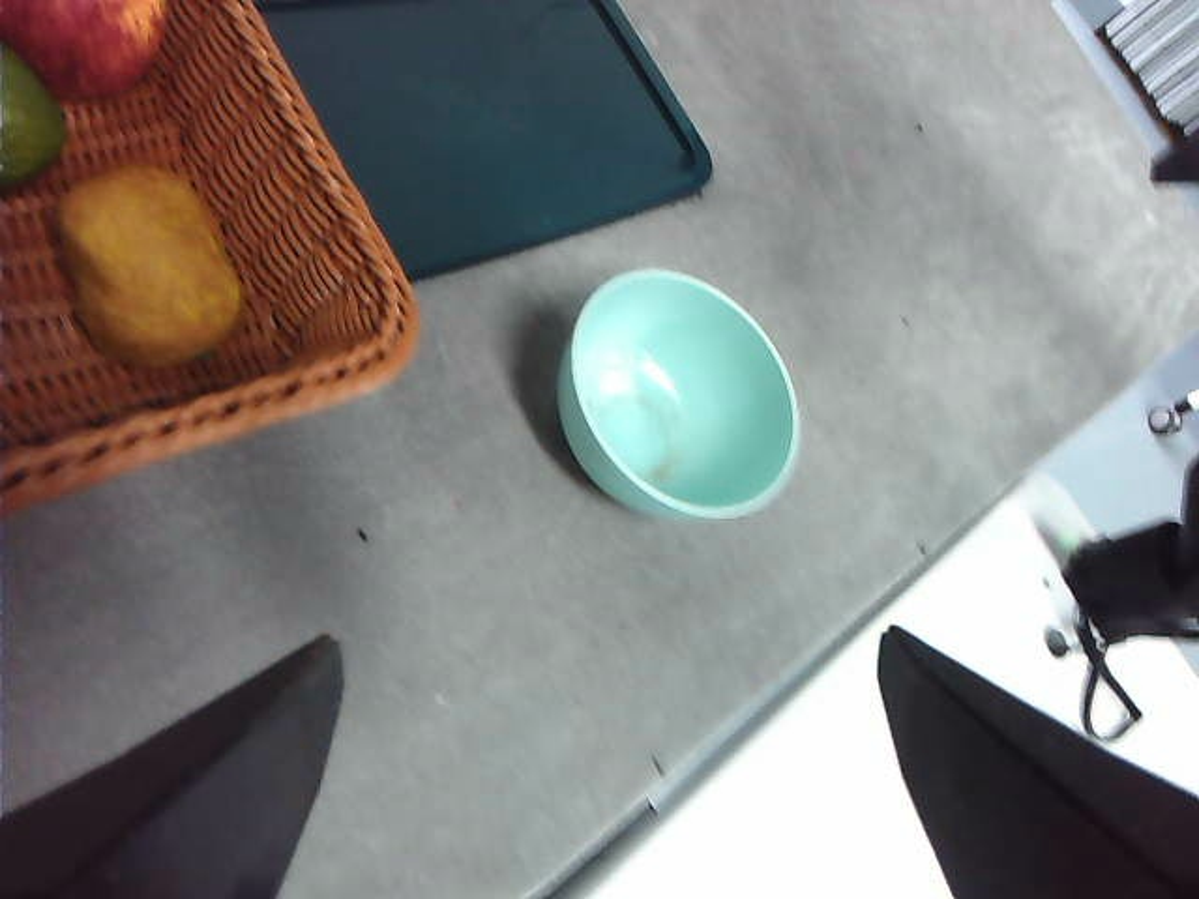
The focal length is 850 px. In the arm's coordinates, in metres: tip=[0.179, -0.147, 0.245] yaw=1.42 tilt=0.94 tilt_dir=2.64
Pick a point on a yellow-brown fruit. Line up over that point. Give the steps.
Yellow-brown fruit: pixel (148, 263)
Spot straight below the gripper: (345, 812)
Offset right in the picture ≈ -0.102 m
Offset up in the picture ≈ 0.166 m
Picture right, in the arm's axes = (cos(yaw), sin(yaw)) = (cos(1.42), sin(1.42)) = (0.150, 0.989)
Picture up, in the arm's axes = (-sin(yaw), cos(yaw)) = (-0.989, 0.150)
Move = offset right × picture right + offset up × picture up = -0.102 × (0.150, 0.989) + 0.166 × (-0.989, 0.150) = (-0.179, -0.076) m
Target = tip + move = (0.179, -0.147) + (-0.179, -0.076) = (0.000, -0.223) m
Distance to move = √((-0.179)² + (-0.076)²) = 0.194 m
Lined up already (within 0.02 m)? 0.194 ≥ 0.02, so no
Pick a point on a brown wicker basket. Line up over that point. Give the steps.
Brown wicker basket: pixel (283, 208)
Spot straight below the gripper: (345, 812)
Offset right in the picture ≈ -0.065 m
Offset up in the picture ≈ 0.213 m
Picture right, in the arm's axes = (cos(yaw), sin(yaw)) = (cos(1.42), sin(1.42)) = (0.150, 0.989)
Picture up, in the arm's axes = (-sin(yaw), cos(yaw)) = (-0.989, 0.150)
Move = offset right × picture right + offset up × picture up = -0.065 × (0.150, 0.989) + 0.213 × (-0.989, 0.150) = (-0.220, -0.032) m
Target = tip + move = (0.179, -0.147) + (-0.220, -0.032) = (-0.041, -0.179) m
Distance to move = √((-0.220)² + (-0.032)²) = 0.222 m
Lined up already (within 0.02 m)? 0.222 ≥ 0.02, so no
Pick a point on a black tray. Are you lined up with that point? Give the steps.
Black tray: pixel (478, 113)
Spot straight below the gripper: (345, 812)
Offset right in the picture ≈ 0.015 m
Offset up in the picture ≈ 0.342 m
Picture right, in the arm's axes = (cos(yaw), sin(yaw)) = (cos(1.42), sin(1.42)) = (0.150, 0.989)
Picture up, in the arm's axes = (-sin(yaw), cos(yaw)) = (-0.989, 0.150)
Move = offset right × picture right + offset up × picture up = 0.015 × (0.150, 0.989) + 0.342 × (-0.989, 0.150) = (-0.336, 0.066) m
Target = tip + move = (0.179, -0.147) + (-0.336, 0.066) = (-0.157, -0.081) m
Distance to move = √((-0.336)² + 0.066²) = 0.342 m
Lined up (within 0.02 m)? 0.342 ≥ 0.02, so no
